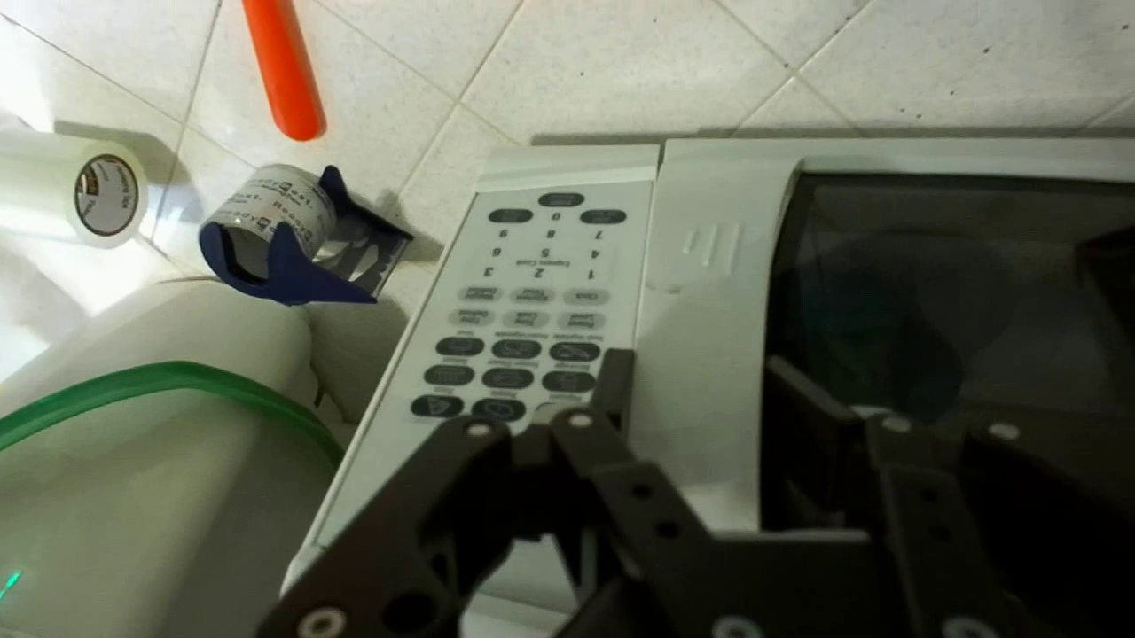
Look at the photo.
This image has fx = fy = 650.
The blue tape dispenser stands 5.6 cm high.
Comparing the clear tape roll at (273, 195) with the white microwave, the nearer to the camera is the white microwave.
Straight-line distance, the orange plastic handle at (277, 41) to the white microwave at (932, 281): 31.4 cm.
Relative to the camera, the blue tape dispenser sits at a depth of 31.8 cm.
